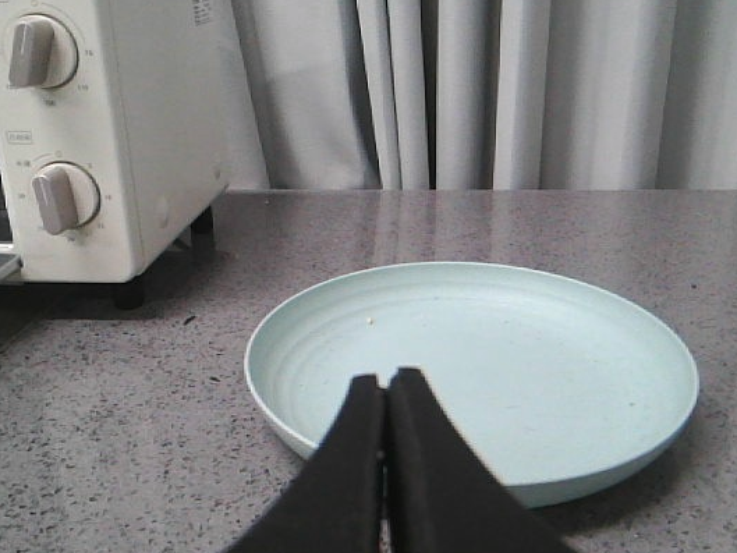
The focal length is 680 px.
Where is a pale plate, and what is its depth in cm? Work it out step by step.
Position in the image: (562, 382)
Edge pixels: (259, 328), (686, 422)
Span in the image = √((686 - 259)² + (422 - 328)²) = 437 px
Physical span ≈ 19.1 cm
Distance = focal length · physical span / span in the image = 680 · 19.1 / 437 = 29.7 cm
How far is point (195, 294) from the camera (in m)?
0.432
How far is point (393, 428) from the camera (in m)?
0.092
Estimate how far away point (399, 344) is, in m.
0.356
